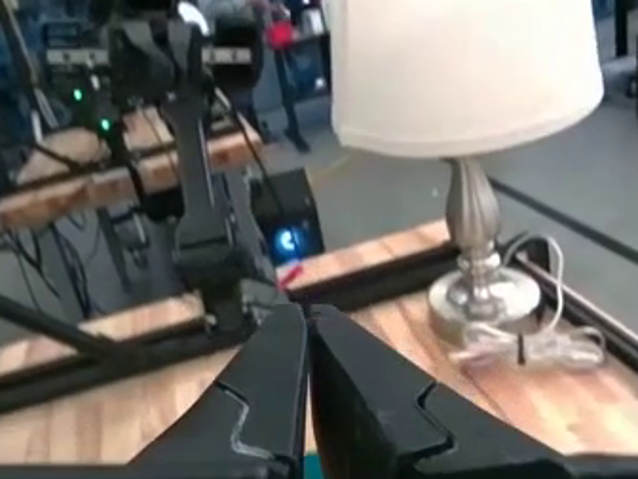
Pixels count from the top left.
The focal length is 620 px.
more distant: the spot at x=458, y=202 or the spot at x=285, y=107 = spot at x=285, y=107
closest to lens, the spot at x=135, y=154 or the spot at x=580, y=21 = spot at x=580, y=21
farther from lens, the spot at x=513, y=331 or the spot at x=95, y=29 = spot at x=513, y=331
line length the spot at x=580, y=21 to the spot at x=458, y=202 (centimeters) = 21.4
range to the spot at x=449, y=27 (centimeters) = 50.4
point-to-point distance the spot at x=513, y=331–the spot at x=135, y=154 (centimeters) = 135.6
